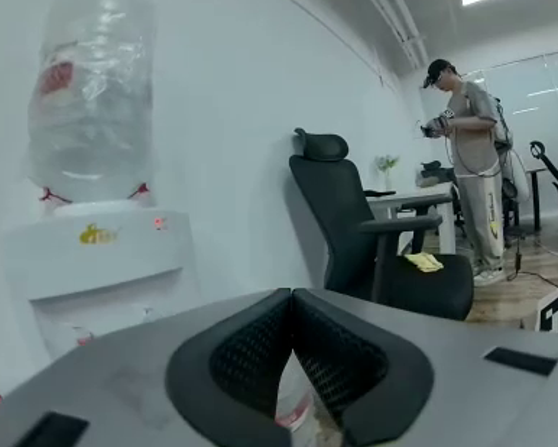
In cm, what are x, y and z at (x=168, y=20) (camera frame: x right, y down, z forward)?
(-41.3, -70.3, 53.4)

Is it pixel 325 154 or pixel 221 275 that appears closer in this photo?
pixel 221 275

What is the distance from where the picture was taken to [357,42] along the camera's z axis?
1969 mm

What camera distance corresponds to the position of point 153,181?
0.56 m

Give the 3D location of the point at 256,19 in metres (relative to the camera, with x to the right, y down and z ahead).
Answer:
(-0.130, -1.057, 0.845)

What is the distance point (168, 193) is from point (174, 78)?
0.38 meters

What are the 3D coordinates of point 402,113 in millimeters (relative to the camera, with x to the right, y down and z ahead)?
(2004, -1712, 2929)

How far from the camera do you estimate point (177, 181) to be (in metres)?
0.61

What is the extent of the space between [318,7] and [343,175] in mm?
1710

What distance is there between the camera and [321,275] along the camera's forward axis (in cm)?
110.9

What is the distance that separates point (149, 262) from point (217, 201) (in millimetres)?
422

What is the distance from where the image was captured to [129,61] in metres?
0.31

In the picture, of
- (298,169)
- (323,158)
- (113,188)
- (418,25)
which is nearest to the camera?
(113,188)

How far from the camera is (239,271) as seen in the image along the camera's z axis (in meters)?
0.76

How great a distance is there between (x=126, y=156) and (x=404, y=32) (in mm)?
3580

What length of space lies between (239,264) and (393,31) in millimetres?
3386

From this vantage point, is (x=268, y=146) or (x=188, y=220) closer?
(x=188, y=220)

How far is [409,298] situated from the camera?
613mm

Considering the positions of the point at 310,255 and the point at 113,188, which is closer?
the point at 113,188

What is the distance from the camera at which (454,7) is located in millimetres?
1747

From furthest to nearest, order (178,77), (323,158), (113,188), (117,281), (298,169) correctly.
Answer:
(323,158)
(298,169)
(178,77)
(113,188)
(117,281)

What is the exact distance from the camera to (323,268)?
3.674 ft

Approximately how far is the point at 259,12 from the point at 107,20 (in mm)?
1015
